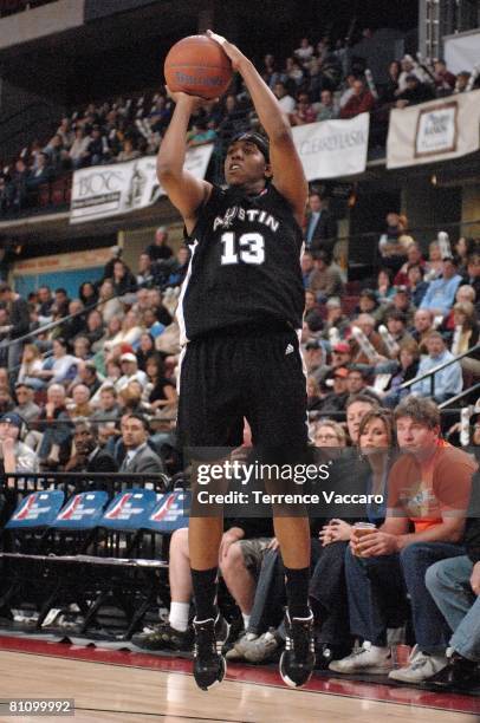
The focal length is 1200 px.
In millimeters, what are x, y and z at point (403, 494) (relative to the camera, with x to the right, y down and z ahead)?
(911, 740, 6695)

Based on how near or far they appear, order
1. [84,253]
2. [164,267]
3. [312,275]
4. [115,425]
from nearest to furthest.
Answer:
1. [115,425]
2. [312,275]
3. [164,267]
4. [84,253]

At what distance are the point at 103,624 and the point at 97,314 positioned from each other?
9.23m

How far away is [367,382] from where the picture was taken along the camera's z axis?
37.8 feet

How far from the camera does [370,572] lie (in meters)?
6.62

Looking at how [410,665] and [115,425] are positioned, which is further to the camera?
[115,425]

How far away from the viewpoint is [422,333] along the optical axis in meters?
11.7

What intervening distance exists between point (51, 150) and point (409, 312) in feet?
40.9

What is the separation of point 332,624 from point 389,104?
11.4m

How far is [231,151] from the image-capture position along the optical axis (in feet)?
15.9

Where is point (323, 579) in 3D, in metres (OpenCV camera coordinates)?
(0.47, 1.24, 6.86)

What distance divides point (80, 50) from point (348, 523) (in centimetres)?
2088

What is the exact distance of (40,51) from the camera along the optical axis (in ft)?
85.3

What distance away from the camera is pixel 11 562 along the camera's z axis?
9477mm

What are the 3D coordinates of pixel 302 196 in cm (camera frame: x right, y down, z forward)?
(25, -66, 481)

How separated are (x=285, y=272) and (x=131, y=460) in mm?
5106

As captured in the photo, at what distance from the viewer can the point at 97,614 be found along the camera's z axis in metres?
9.05

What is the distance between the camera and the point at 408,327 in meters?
12.6

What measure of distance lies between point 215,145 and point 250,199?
14.4 m

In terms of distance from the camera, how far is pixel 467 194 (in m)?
19.2

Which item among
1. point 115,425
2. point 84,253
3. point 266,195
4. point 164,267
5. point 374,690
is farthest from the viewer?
point 84,253

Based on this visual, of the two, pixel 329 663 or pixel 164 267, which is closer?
pixel 329 663

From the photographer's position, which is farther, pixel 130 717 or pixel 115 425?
pixel 115 425
